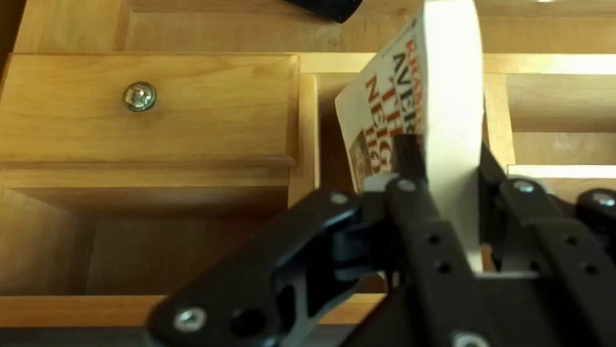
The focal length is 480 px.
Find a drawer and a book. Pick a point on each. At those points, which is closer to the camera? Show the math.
Drawer: pixel (220, 119), depth ≈ 32.7 cm
Book: pixel (415, 91), depth ≈ 15.7 cm
Comparison: 15.7 < 32.7
Closer: book
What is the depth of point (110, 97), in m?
0.330
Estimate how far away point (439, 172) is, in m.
0.145
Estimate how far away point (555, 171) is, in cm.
34.2
